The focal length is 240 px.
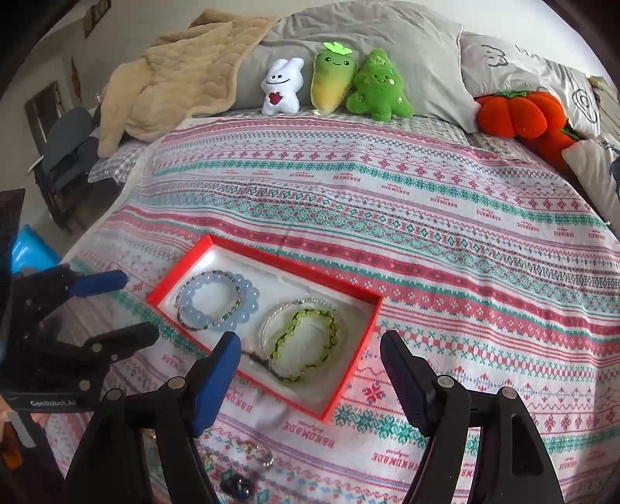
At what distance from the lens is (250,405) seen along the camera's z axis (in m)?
0.169

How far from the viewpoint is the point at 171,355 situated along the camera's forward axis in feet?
0.664

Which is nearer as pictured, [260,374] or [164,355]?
[260,374]

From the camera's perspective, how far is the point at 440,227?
0.879 ft

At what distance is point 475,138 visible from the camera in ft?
1.610

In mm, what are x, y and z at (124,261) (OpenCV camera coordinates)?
(-262, -16, 260)

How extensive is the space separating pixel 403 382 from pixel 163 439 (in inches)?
3.43

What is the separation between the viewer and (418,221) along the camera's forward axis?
0.901 feet

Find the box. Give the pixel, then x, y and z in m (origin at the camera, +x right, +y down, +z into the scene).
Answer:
(349, 372), at (0.022, 0.058, 0.129)

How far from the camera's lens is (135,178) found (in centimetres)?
55.6

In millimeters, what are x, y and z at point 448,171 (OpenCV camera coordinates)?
(211, -155, 299)

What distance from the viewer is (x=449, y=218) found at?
274 millimetres

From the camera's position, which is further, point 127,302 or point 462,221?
point 462,221

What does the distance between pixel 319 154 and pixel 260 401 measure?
360 millimetres

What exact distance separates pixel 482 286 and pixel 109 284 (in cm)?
36.1

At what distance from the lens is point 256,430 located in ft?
0.521

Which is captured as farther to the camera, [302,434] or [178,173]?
[178,173]

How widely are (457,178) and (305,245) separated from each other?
25.5cm
